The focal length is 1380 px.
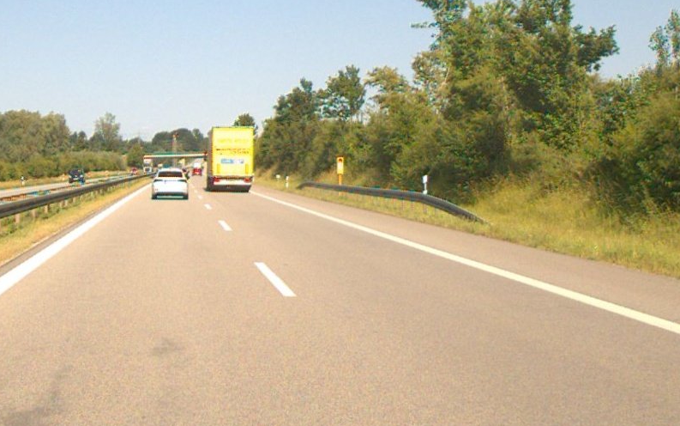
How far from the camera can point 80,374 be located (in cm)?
1006

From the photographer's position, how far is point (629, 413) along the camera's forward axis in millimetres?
8928

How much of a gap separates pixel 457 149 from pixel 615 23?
8.51 m

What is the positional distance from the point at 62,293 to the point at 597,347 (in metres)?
6.83

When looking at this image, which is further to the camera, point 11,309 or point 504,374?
point 11,309

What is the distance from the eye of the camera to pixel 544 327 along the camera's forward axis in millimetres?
13730

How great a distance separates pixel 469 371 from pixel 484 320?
11.8ft

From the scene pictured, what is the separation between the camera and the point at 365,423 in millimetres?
8356

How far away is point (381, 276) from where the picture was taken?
19.6 metres

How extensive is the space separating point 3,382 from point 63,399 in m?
0.79

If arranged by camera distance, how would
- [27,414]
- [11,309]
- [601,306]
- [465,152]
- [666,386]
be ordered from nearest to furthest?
[27,414] < [666,386] < [11,309] < [601,306] < [465,152]

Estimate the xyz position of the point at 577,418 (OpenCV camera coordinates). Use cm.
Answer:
(144, 120, 871)

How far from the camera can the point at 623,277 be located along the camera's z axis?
2038 cm

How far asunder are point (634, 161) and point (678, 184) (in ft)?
11.4

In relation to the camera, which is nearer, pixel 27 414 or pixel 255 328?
pixel 27 414

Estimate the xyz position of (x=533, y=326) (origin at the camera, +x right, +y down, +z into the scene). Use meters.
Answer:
(1.87, 1.05, 13.73)

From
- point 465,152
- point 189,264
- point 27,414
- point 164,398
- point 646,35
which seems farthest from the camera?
point 465,152

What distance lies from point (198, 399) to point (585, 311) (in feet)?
23.6

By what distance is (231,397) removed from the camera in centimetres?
914

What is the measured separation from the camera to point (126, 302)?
1526 centimetres

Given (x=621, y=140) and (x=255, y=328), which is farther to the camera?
(x=621, y=140)

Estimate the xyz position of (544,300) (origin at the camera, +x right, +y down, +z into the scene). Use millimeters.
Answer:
(2382, 971, 16606)

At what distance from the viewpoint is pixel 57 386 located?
9.47m
